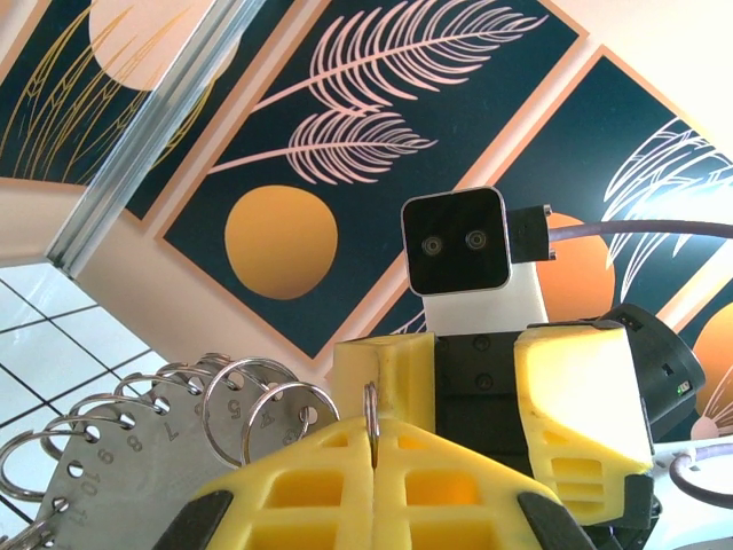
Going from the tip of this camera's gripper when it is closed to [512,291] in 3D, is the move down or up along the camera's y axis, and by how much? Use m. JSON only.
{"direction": "up", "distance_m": 0.028}

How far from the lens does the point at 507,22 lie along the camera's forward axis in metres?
0.629

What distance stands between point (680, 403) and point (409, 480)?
235 mm

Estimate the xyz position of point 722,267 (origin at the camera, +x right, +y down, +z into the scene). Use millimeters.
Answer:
(517, -14, 648)

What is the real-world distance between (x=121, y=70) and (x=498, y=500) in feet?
2.209

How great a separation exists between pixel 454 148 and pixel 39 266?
0.612 meters

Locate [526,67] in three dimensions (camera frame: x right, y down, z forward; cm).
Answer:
(22.9, -29.7, 63.4)

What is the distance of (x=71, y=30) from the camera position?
475 mm

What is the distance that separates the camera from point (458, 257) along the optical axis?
0.190 meters

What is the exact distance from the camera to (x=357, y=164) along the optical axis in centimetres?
67.5

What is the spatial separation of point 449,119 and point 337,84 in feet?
0.564

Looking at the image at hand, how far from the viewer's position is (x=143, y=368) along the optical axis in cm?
60.3

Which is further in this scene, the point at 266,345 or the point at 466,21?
the point at 266,345

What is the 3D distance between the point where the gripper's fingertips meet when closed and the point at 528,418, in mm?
33

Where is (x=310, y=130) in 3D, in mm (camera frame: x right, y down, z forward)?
(-79, -219, 674)

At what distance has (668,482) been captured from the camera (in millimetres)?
283

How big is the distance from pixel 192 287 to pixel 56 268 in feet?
0.621

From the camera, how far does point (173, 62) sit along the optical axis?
0.643 metres

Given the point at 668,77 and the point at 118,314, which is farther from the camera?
the point at 118,314

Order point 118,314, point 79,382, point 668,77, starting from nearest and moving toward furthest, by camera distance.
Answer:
point 79,382 → point 668,77 → point 118,314

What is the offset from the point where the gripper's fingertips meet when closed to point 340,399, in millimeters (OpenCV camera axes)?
(-8, -1, 29)

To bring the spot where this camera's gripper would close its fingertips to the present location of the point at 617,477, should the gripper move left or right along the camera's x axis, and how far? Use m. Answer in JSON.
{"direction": "right", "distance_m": 0.057}

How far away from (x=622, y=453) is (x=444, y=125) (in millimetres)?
619

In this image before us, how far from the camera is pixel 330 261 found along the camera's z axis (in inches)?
27.52

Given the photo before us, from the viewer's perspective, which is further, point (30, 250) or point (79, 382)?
point (30, 250)

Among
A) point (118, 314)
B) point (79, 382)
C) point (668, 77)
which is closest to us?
point (79, 382)

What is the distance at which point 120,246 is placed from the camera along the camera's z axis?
28.49 inches
